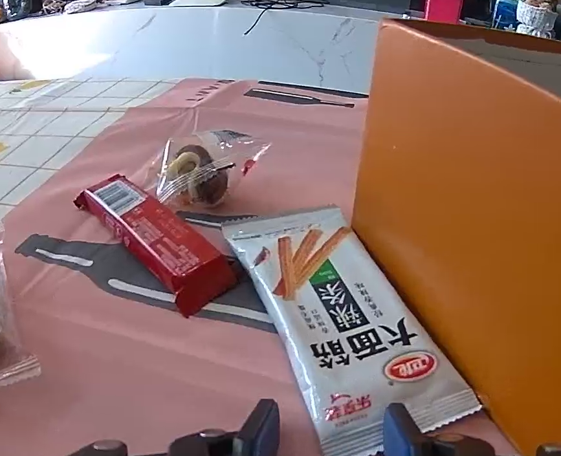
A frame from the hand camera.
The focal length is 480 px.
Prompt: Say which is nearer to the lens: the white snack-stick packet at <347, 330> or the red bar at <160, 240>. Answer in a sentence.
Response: Measured from the camera, the closer of the white snack-stick packet at <347, 330> and the red bar at <160, 240> is the white snack-stick packet.

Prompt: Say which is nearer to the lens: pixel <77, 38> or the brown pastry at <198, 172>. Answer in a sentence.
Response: Measured from the camera, the closer of pixel <77, 38> and the brown pastry at <198, 172> is the brown pastry at <198, 172>.

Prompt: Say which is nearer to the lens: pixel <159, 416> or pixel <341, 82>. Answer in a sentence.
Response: Measured from the camera, the closer of pixel <159, 416> and pixel <341, 82> is pixel <159, 416>.

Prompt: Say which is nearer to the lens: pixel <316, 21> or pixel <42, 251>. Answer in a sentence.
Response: Measured from the camera, the closer of pixel <316, 21> and pixel <42, 251> is pixel <42, 251>.

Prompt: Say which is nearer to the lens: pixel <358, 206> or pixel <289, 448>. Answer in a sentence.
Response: Measured from the camera, the closer of pixel <358, 206> and pixel <289, 448> is pixel <289, 448>.

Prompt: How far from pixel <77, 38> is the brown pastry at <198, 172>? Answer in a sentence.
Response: A straight line from the brown pastry at <198, 172> to pixel <77, 38> would be 71.9 inches long.

